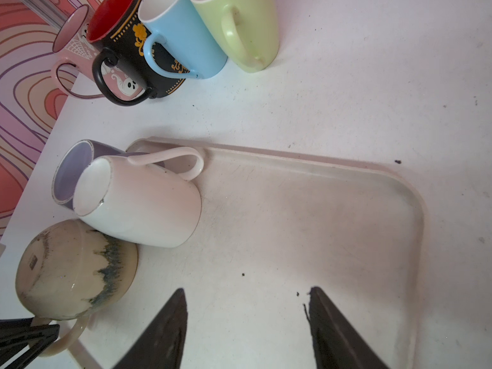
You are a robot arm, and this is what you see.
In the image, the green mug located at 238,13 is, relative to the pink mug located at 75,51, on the right.
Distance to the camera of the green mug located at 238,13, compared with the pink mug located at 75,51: closer.
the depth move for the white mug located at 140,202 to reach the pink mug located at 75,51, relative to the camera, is farther
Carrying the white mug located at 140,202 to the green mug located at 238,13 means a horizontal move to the right in the frame.
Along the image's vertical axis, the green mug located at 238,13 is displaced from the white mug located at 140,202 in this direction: up.
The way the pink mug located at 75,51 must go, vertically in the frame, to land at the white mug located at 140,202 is down.
